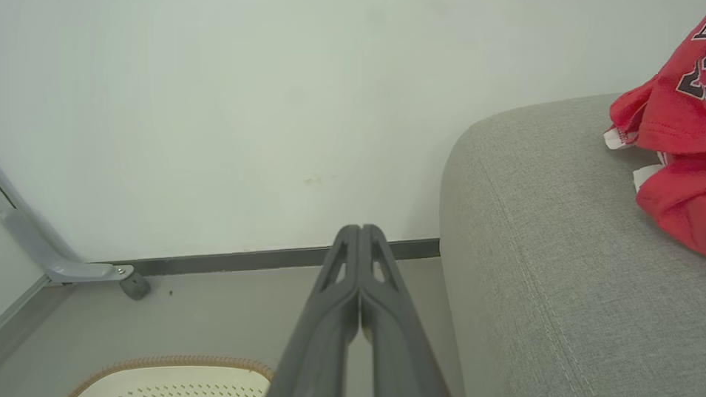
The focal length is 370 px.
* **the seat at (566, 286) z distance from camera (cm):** 23.8
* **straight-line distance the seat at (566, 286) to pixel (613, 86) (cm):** 43.9
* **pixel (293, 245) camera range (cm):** 78.0
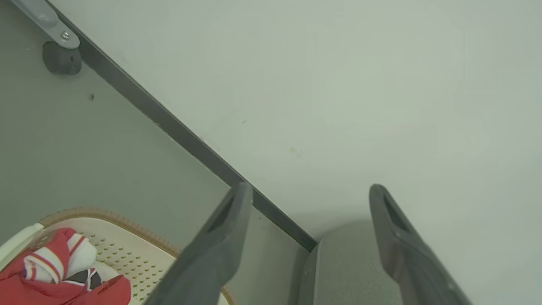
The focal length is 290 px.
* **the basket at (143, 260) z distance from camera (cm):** 42.6
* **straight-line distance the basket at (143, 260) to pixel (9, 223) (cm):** 18.9
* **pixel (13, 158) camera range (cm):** 46.7
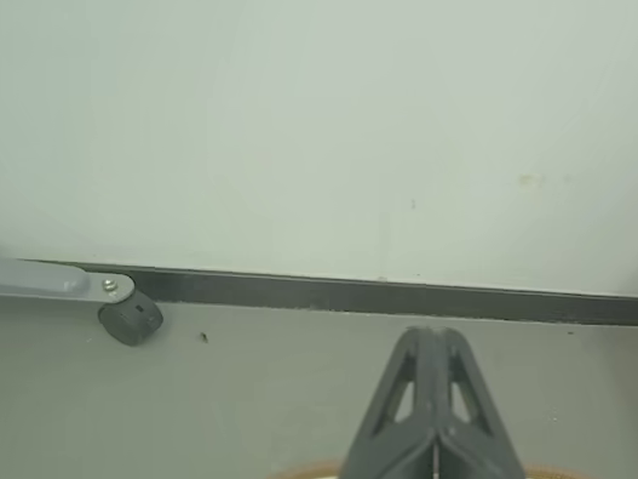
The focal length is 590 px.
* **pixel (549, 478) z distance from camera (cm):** 40.9
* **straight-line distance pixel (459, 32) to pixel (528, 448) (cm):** 43.4
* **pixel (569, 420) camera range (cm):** 62.8
